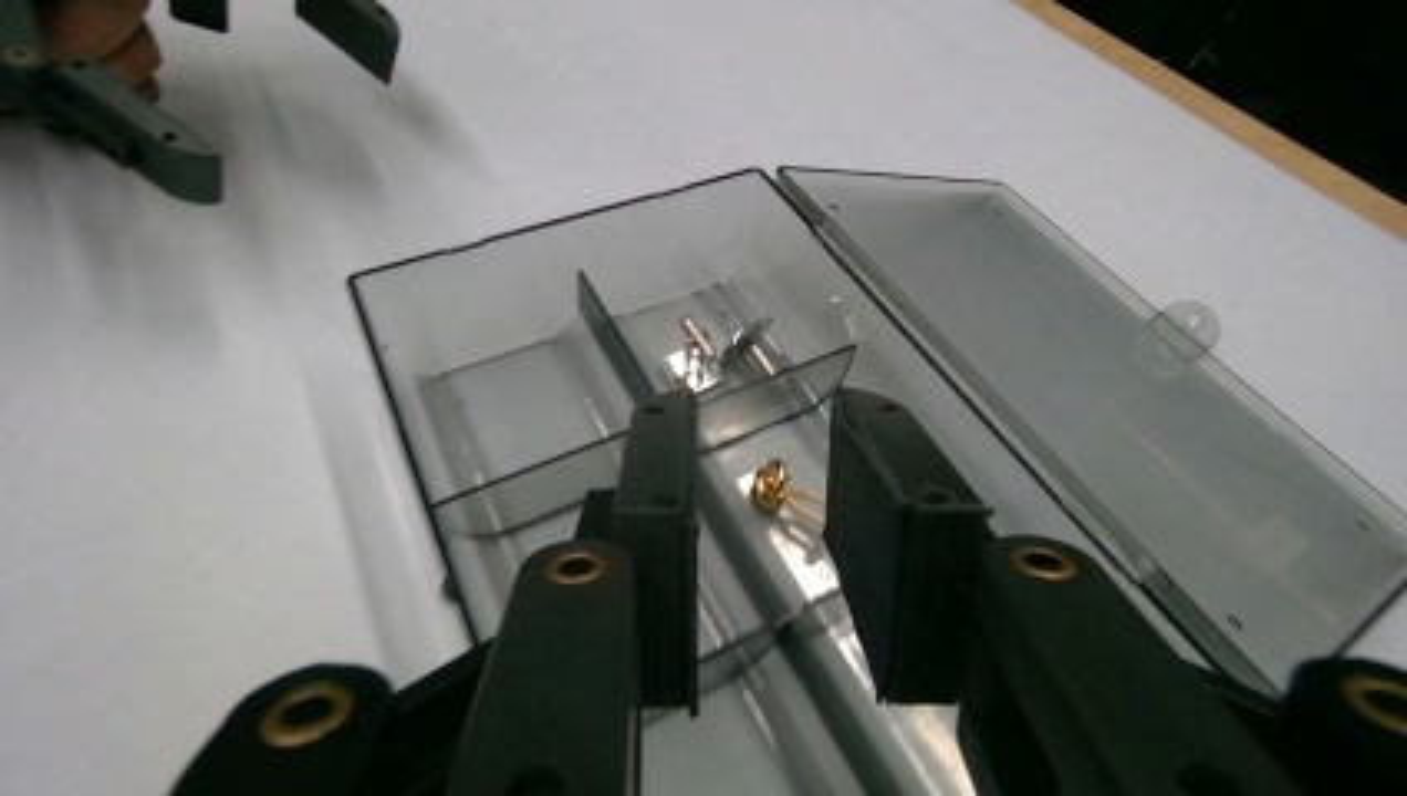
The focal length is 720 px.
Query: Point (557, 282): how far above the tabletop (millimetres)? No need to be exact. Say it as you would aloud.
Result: Twenty-four millimetres.
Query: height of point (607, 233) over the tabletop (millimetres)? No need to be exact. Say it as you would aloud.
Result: Thirty-eight millimetres.
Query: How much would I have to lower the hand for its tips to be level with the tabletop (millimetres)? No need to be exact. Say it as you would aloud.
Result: Eighty-three millimetres.
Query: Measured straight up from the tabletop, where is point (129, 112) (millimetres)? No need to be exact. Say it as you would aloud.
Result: Sixty-one millimetres.
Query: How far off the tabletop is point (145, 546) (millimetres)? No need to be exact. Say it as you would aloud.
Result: Zero millimetres.
